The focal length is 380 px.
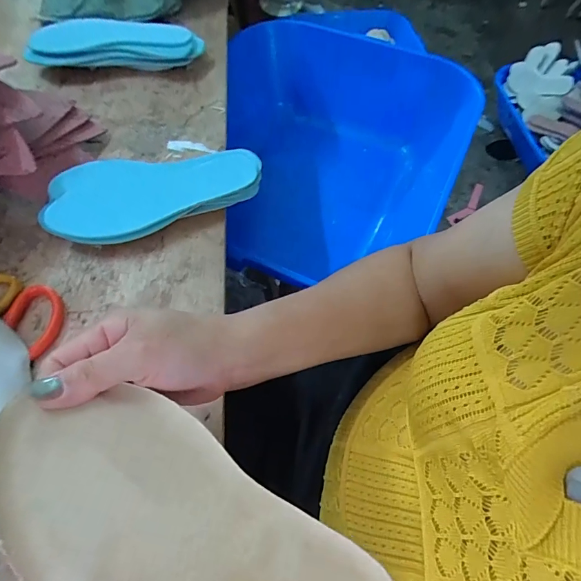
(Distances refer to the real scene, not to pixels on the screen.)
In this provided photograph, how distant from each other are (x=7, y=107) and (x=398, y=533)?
0.522 m

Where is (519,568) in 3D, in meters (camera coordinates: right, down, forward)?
(0.100, 0.122, 0.169)

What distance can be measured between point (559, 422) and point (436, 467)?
81 mm

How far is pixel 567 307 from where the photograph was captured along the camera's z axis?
0.595 feet

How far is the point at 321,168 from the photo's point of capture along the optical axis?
42.77 inches

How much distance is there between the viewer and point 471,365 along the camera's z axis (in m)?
0.211

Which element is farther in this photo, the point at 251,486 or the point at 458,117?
the point at 458,117

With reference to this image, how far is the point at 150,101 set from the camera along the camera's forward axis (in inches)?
20.65

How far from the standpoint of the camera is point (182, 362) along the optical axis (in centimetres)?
23.3

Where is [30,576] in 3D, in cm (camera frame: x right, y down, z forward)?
(-11.2, 12.4, 16.6)

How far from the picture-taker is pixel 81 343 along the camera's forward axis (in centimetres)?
23.0

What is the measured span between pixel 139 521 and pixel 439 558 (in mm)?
162

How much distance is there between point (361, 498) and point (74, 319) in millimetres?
301

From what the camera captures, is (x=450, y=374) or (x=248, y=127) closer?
(x=450, y=374)

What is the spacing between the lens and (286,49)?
87.9 cm

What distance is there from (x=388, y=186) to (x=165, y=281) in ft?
2.988

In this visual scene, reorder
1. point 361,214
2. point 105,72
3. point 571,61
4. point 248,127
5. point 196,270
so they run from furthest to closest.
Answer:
point 571,61 > point 361,214 > point 248,127 > point 105,72 > point 196,270

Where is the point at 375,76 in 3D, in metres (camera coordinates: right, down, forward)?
(0.200, -0.503, 0.901)

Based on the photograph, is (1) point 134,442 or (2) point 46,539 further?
(1) point 134,442

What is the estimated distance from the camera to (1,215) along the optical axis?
42.7 centimetres

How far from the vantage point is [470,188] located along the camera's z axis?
1399 mm

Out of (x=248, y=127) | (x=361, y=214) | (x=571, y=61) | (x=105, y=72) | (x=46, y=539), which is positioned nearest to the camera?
(x=46, y=539)

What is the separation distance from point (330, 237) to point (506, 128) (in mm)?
909
